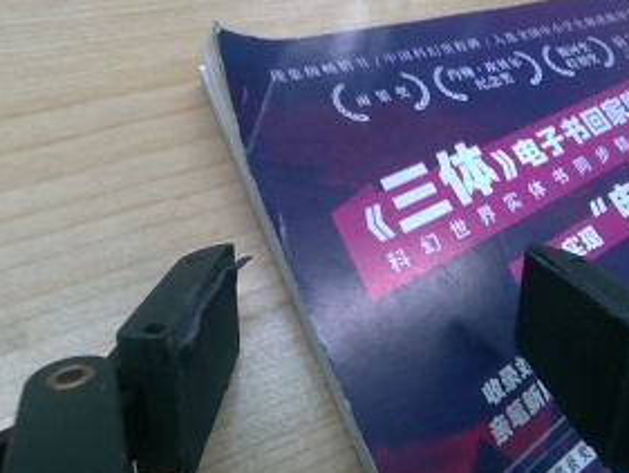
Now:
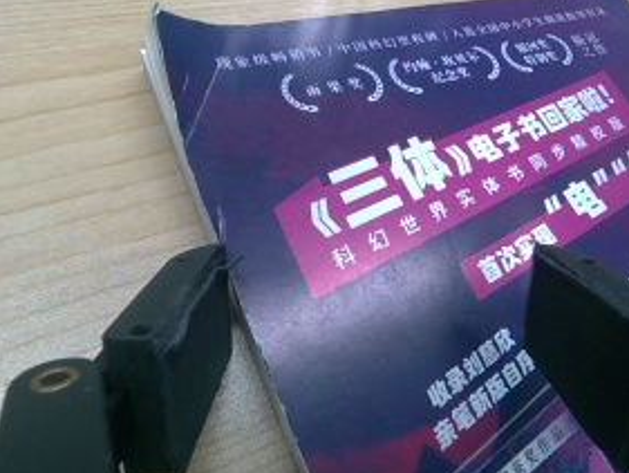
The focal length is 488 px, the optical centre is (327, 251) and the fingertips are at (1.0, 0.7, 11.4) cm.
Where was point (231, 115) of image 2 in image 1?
[287, 126]
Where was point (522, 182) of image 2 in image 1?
[567, 185]
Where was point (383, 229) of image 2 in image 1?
[435, 233]
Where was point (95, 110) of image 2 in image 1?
[158, 124]
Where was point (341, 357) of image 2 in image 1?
[400, 356]
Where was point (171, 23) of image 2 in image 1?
[229, 40]
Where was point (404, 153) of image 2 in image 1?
[451, 159]
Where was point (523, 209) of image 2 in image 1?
[569, 212]
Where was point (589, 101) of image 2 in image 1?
out of view
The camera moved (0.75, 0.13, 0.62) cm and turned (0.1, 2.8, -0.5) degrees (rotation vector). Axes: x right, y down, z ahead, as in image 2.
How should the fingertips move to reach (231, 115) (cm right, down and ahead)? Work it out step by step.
In image 1: (287, 126)
Lens distortion: small
Corrected for the turn = (287, 126) rotated by (-0.1, -2.8, 0.5) degrees = (264, 126)
Disparity in x = 264 − 231 = 33 px
Pixels from centre = 264 − 327 = -63 px
Depth = (focal length × move right − pixels from centre × move ahead) ÷ disparity = (488 × 0.75 − (-63) × 0.62) ÷ 33 = (366 − (-39.06)) ÷ 33 = 405.06 ÷ 33 = 12.3 cm
Right of the camera = (x − centre x) × depth ÷ focal length = (231 − 327) × 12.3 ÷ 488 = -2.4 cm
Down from the camera = (y − centre y) × depth ÷ focal length = (115 − 251) × 12.3 ÷ 488 = -3.4 cm
Offset = (right, down, depth) − fingertips = (-2.4, -3.4, 12.3) − (1.0, 0.7, 11.4) = (-3.4, -4.1, 0.9) cm
Is that point where the fingertips would close? no
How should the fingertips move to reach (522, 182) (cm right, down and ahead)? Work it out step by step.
In image 1: (567, 185)
Lens distortion: small
Corrected for the turn = (567, 185) rotated by (-0.1, -2.8, 0.5) degrees = (539, 189)
Disparity in x = 539 − 522 = 17 px
Pixels from centre = 539 − 327 = 212 px
Depth = (focal length × move right − pixels from centre × move ahead) ÷ disparity = (488 × 0.75 − 212 × 0.62) ÷ 17 = (366 − 131.44) ÷ 17 = 234.56 ÷ 17 = 13.8 cm
Right of the camera = (x − centre x) × depth ÷ focal length = (522 − 327) × 13.8 ÷ 488 = 5.5 cm
Down from the camera = (y − centre y) × depth ÷ focal length = (182 − 251) × 13.8 ÷ 488 = -2.0 cm
Offset = (right, down, depth) − fingertips = (5.5, -2.0, 13.8) − (1.0, 0.7, 11.4) = (4.5, -2.7, 2.4) cm
Is that point where the fingertips would close? no
